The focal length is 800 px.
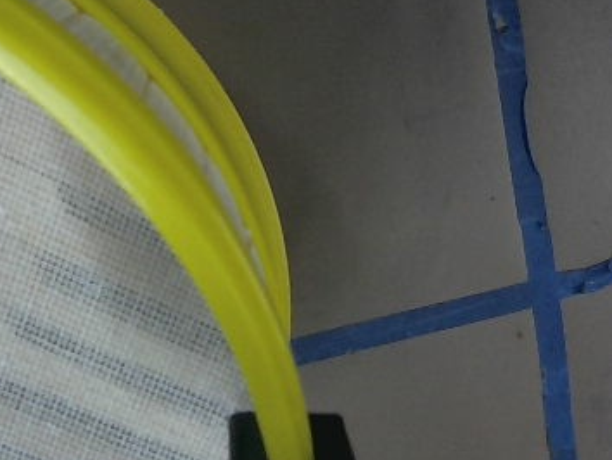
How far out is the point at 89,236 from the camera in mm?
141

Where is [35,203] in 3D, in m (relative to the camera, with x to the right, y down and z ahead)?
(-0.047, -0.005, 0.138)

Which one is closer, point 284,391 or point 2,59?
point 2,59

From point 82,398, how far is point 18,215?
39 mm

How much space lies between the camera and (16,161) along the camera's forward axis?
134 mm

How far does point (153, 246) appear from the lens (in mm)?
142

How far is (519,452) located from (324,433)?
0.172 m

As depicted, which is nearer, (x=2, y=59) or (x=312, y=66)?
(x=2, y=59)

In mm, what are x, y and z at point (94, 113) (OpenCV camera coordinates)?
(-27, -15, 101)

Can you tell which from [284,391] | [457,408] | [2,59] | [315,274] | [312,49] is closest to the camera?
[2,59]

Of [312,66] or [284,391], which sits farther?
[312,66]

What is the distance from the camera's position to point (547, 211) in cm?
27.8

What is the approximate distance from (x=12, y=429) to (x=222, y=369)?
4.4 cm

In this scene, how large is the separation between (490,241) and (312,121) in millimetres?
74

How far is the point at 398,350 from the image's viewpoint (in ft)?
0.922

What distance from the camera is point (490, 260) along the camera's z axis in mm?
278

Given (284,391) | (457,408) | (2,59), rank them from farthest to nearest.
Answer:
(457,408), (284,391), (2,59)

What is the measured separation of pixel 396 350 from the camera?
28.1 centimetres

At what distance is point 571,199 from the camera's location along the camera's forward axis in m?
0.278

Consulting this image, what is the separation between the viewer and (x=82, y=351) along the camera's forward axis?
0.150 meters

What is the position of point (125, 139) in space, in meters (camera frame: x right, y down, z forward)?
(-0.024, -0.012, 0.103)

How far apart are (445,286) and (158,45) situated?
6.20 inches

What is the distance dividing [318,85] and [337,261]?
2.30 inches
